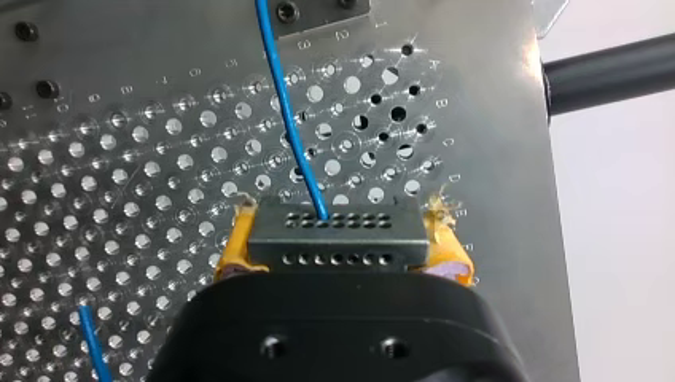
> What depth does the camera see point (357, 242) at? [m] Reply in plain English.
Depth: 0.112 m.
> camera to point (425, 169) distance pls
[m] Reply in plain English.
About 0.255 m from the camera.
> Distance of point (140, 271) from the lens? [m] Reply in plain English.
The camera is 0.288 m from point (140, 271).
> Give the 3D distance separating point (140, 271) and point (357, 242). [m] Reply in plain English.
About 0.216 m.
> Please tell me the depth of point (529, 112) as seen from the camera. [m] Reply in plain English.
0.242 m or so.
